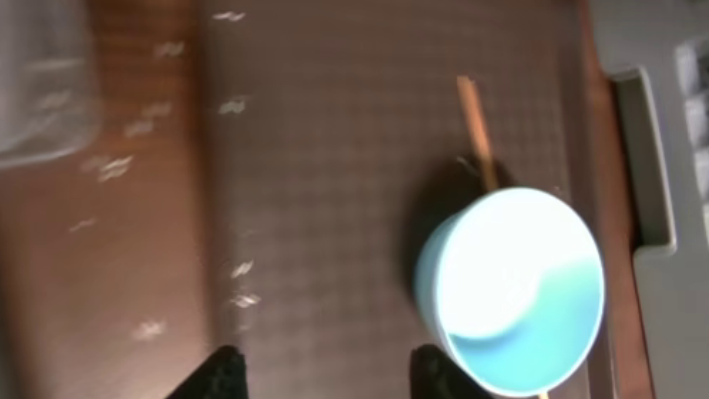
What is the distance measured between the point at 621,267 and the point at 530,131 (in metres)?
0.148

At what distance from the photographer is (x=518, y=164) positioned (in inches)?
13.90

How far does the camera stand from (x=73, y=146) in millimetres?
212

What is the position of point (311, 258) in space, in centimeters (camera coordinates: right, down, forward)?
(-2.5, 3.4, 26.6)

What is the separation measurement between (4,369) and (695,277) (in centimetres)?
45.4

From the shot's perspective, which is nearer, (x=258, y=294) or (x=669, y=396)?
(x=258, y=294)

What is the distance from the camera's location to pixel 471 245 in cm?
32.5

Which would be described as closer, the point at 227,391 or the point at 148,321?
the point at 227,391

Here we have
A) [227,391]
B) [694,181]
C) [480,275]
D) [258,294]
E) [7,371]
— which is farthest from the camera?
[694,181]

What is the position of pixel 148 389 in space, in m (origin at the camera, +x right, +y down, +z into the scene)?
(-0.103, 0.095, 0.222)

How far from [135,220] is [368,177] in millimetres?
136

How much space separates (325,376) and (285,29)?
0.203 m

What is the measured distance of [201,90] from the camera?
0.806ft

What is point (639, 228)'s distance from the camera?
0.416 meters

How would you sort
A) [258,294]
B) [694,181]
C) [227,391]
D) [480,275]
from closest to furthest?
[227,391]
[258,294]
[480,275]
[694,181]

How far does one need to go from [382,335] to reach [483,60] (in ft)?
0.683

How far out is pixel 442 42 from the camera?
32.6cm

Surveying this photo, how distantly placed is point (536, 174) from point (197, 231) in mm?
255

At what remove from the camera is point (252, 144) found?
0.834 ft

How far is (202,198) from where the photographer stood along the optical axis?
24.2cm

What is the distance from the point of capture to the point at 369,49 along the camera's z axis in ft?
0.974

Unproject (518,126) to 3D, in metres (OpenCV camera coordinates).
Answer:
(0.123, -0.055, 0.356)

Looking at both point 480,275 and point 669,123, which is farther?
point 669,123
